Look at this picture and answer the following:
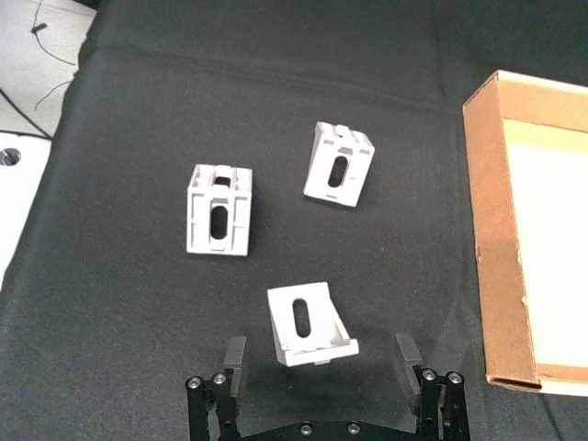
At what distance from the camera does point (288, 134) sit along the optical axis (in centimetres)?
24.6

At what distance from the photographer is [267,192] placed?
23.1cm

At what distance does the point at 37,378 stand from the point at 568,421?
0.31 metres

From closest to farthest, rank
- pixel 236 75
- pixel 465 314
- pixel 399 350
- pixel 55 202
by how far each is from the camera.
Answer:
pixel 399 350, pixel 55 202, pixel 465 314, pixel 236 75

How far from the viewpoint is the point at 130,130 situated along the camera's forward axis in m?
0.23

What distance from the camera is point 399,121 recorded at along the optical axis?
0.27 metres

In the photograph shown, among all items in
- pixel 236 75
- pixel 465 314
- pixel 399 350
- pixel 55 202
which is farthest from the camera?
pixel 236 75

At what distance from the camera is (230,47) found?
25.8 centimetres

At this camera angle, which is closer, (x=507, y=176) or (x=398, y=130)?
(x=507, y=176)

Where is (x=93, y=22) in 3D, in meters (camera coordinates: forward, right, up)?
(0.255, -0.142, 0.142)

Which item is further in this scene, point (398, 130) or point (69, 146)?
point (398, 130)

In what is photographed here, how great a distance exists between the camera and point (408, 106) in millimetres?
272

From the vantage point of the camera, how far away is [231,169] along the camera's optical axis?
0.732 ft

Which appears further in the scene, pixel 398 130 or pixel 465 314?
pixel 398 130

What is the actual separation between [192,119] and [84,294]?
12.3cm

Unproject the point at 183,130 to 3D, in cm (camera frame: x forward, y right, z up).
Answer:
(23.3, -7.1, 5.8)

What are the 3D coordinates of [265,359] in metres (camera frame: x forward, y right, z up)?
(0.201, -0.016, -0.077)

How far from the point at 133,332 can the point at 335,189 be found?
14.2 cm

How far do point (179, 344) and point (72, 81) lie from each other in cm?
18.7

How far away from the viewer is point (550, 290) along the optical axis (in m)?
0.25

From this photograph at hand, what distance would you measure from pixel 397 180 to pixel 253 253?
11.2cm

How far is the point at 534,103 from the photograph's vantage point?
26.5cm

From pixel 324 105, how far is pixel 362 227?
0.304ft
